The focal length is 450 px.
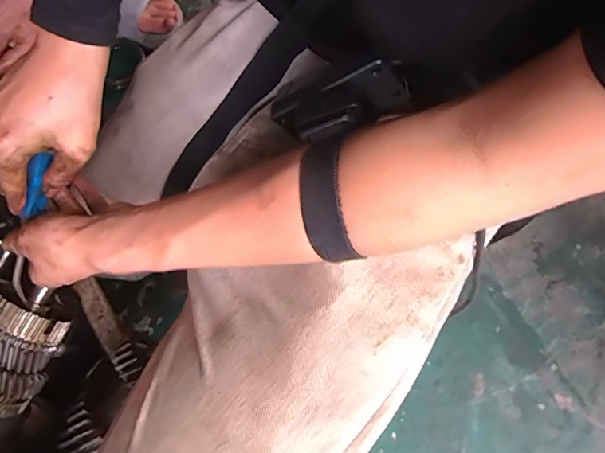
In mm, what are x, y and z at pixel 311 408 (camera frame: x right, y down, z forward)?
(4, 101, 268)

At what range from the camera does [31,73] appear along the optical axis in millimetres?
265

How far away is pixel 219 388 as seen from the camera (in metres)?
0.272

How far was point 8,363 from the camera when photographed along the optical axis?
1.252 feet

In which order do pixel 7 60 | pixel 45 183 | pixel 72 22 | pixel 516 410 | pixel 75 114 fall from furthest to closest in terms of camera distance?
pixel 516 410, pixel 7 60, pixel 45 183, pixel 75 114, pixel 72 22

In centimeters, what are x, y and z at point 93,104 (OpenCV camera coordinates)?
(-14.6, -8.5, 29.1)

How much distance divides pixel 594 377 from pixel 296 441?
1.549 ft

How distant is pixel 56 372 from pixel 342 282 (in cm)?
39.1

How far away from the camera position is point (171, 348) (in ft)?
1.013

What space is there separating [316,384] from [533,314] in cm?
44.5

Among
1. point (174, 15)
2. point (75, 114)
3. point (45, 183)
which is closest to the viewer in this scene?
point (75, 114)

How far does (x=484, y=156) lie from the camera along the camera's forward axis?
171mm

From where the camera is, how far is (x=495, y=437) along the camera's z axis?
1.815ft

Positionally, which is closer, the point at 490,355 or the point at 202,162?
the point at 202,162

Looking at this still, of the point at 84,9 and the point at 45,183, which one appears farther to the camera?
the point at 45,183

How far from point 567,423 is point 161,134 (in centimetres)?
55.1

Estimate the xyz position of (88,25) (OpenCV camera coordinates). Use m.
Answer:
(-0.138, -0.130, 0.262)

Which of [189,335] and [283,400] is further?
[189,335]

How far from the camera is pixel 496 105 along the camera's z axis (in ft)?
0.564

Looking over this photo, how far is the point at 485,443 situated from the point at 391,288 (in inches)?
14.56

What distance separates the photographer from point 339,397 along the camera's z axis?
0.895 ft

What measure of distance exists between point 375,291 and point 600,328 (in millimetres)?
473

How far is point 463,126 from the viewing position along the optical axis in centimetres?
18.0
